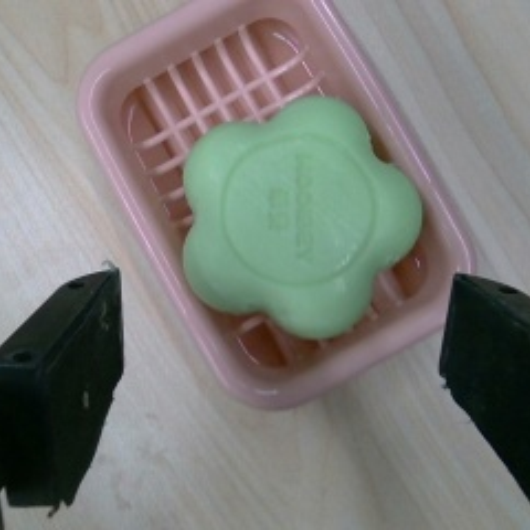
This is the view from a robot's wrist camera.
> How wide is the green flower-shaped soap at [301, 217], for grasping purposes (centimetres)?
Around 6.0 centimetres across.
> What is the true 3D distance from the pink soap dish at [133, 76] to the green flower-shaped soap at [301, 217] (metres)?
Roughly 0.072 metres in a straight line.
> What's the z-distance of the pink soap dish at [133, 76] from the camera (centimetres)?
Depth: 14.7 centimetres.
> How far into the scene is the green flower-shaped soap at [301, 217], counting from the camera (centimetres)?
It's about 11.9 centimetres away.
